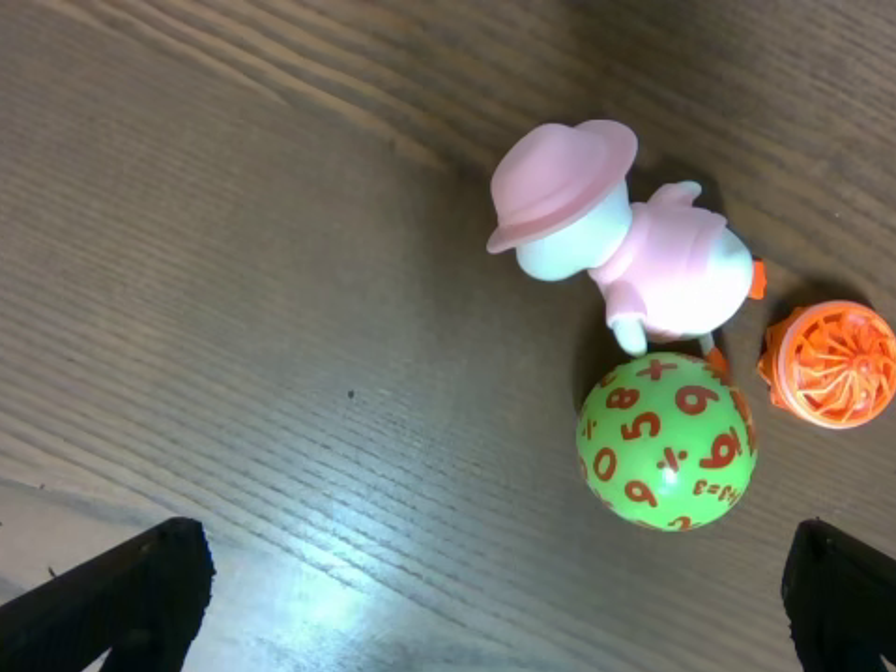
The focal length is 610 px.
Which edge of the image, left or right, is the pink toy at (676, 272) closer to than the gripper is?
right
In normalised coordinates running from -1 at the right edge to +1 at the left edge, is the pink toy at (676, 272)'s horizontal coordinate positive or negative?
negative
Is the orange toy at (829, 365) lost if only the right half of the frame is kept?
no
